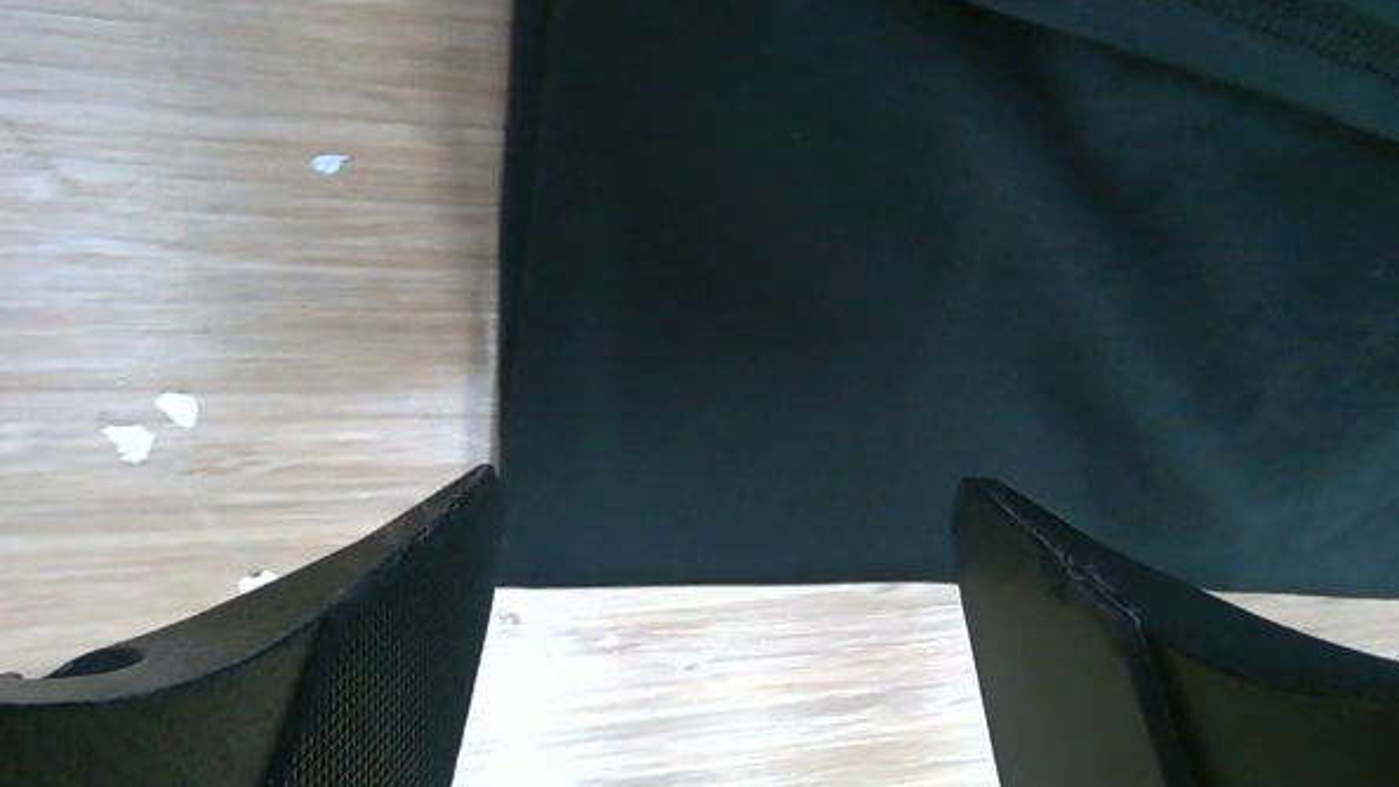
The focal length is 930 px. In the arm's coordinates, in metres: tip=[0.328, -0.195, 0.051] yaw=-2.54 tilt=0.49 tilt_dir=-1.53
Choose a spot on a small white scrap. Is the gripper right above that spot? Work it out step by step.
Small white scrap: pixel (133, 444)
Going straight down, the gripper lands at: (694, 410)
Gap right in the image ~ -0.097 m
Gap up in the image ~ 0.001 m
Image right, in the arm's axes = (cos(yaw), sin(yaw)) = (cos(-2.54), sin(-2.54)) = (-0.824, -0.566)
Image up, in the arm's axes = (-sin(yaw), cos(yaw)) = (0.566, -0.824)
Move = gap right * image right + gap up * image up = -0.097 * (-0.824, -0.566) + 0.001 * (0.566, -0.824) = (0.080, 0.054) m
Goal = tip + move = (0.328, -0.195) + (0.080, 0.054) = (0.408, -0.141) m
Distance to move = sqrt(0.080**2 + 0.054**2) = 0.097 m
Lined up (within 0.02 m)? 0.097 >= 0.02, so no
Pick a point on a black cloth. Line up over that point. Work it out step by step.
Black cloth: pixel (1049, 151)
Going straight down, the gripper lands at: (694, 410)
Gap right in the image ~ 0.063 m
Gap up in the image ~ 0.046 m
Image right, in the arm's axes = (cos(yaw), sin(yaw)) = (cos(-2.54), sin(-2.54)) = (-0.824, -0.566)
Image up, in the arm's axes = (-sin(yaw), cos(yaw)) = (0.566, -0.824)
Move = gap right * image right + gap up * image up = 0.063 * (-0.824, -0.566) + 0.046 * (0.566, -0.824) = (-0.026, -0.074) m
Goal = tip + move = (0.328, -0.195) + (-0.026, -0.074) = (0.302, -0.269) m
Distance to move = sqrt((-0.026)**2 + (-0.074)**2) = 0.078 m
Already lined up (within 0.02 m)? 0.078 >= 0.02, so no
